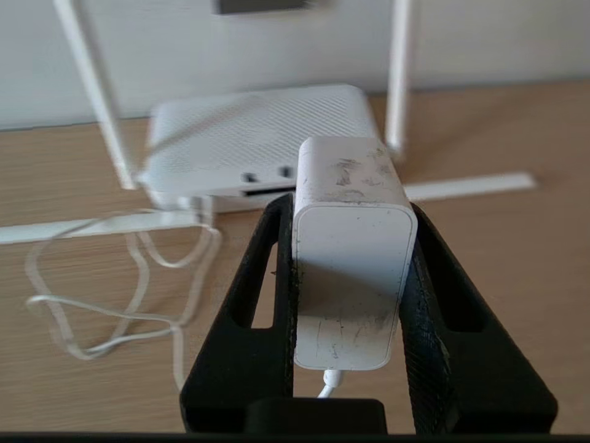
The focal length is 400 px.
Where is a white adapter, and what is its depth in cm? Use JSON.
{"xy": [355, 220], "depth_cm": 9.2}
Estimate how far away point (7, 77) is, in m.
0.363
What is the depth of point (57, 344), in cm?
29.2
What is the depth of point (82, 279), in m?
0.317
